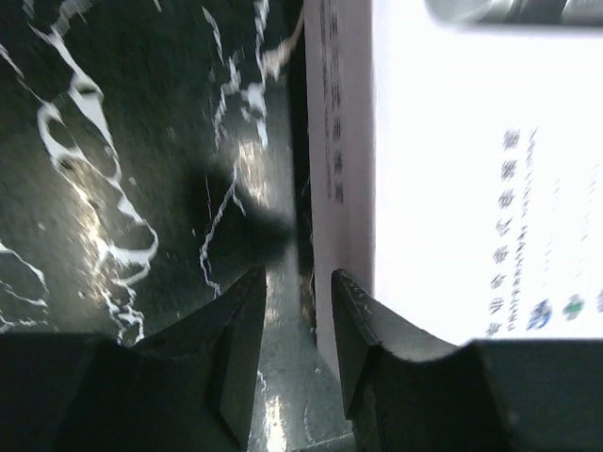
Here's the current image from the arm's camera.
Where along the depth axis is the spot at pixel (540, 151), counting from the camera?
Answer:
About 13.9 cm from the camera.
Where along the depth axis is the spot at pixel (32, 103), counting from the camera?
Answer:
About 13.7 cm from the camera.
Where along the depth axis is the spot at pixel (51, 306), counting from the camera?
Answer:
About 15.5 cm from the camera.
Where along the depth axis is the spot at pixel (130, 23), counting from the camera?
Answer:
About 14.1 cm from the camera.
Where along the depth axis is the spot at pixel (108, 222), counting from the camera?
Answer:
About 15.5 cm from the camera.
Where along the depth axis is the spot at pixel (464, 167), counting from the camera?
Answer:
About 13.0 cm from the camera.
